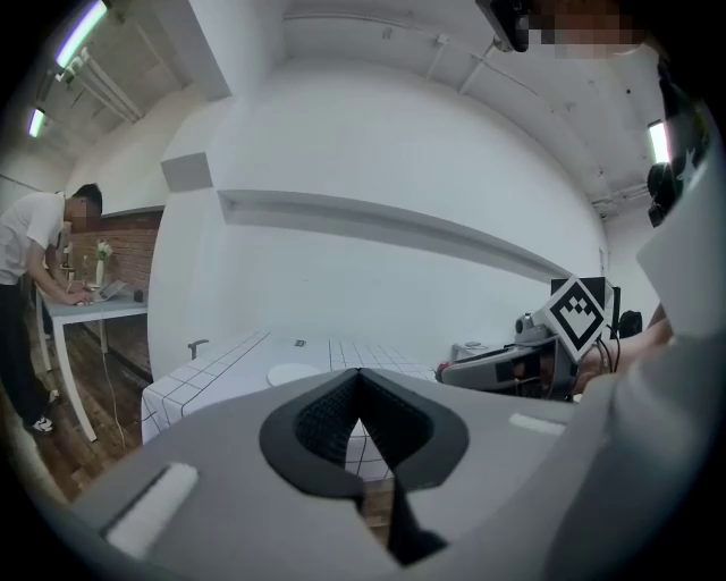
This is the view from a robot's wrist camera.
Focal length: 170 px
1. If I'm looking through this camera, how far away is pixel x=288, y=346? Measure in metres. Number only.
0.650
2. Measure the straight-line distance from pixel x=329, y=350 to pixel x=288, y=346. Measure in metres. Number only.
0.171
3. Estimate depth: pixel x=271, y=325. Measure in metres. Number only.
0.898
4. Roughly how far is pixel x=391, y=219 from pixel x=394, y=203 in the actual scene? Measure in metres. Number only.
0.160
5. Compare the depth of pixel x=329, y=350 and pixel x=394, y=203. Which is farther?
pixel x=394, y=203
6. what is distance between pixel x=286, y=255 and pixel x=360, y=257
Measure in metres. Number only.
0.423
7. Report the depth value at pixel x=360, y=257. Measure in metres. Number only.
0.973
